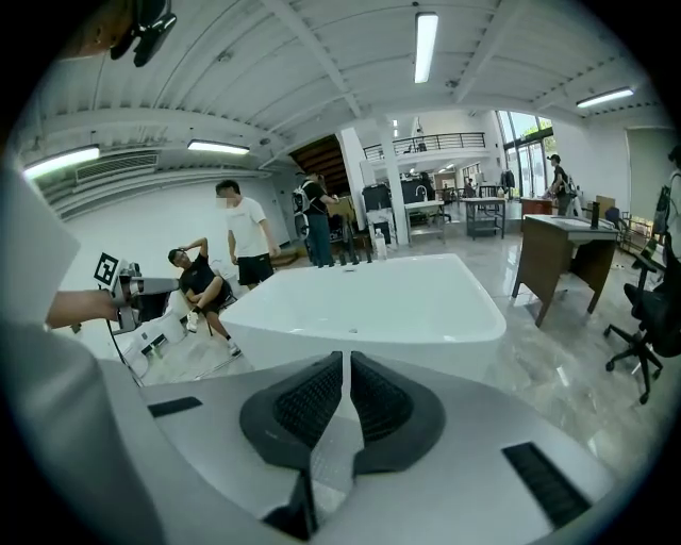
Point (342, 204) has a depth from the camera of 317 centimeters.
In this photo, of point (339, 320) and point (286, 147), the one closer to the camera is point (339, 320).
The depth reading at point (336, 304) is 120 centimeters.
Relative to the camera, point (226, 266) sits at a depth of 293 centimeters.
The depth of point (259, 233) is 157 centimeters.
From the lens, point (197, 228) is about 238 centimeters away.
